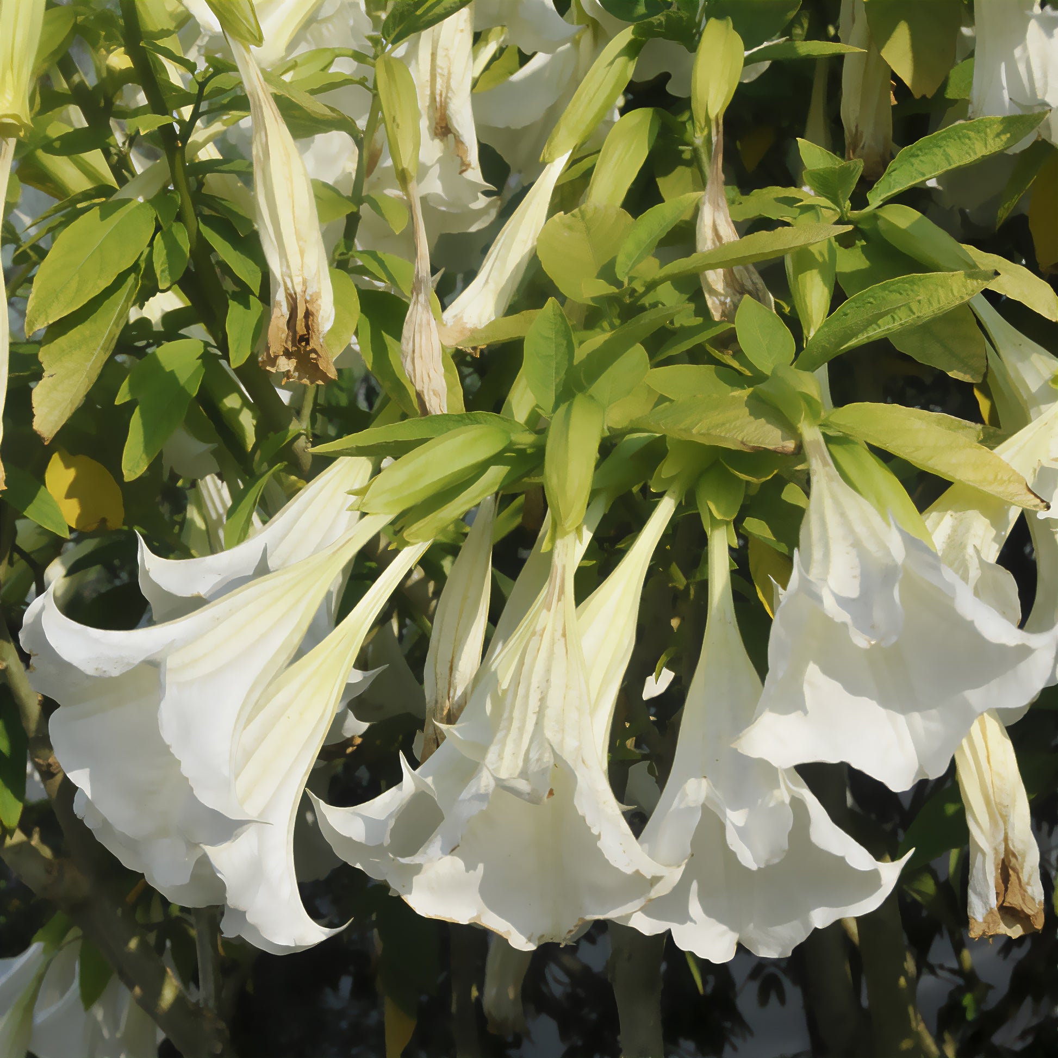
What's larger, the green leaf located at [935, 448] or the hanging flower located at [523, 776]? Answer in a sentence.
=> Measured along its longest side, the larger of the green leaf located at [935, 448] and the hanging flower located at [523, 776] is the hanging flower.
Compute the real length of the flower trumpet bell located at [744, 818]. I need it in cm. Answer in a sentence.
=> The longest measurement of the flower trumpet bell located at [744, 818] is around 21.8 centimetres.
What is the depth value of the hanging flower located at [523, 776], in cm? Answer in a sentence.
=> From the viewpoint of this photo, the hanging flower located at [523, 776] is 67.1 centimetres away.
